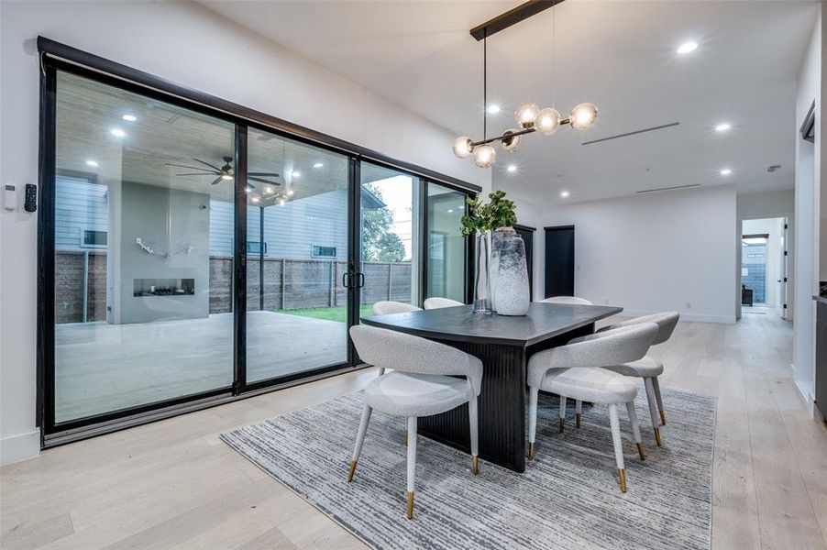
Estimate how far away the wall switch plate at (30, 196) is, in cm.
192.0
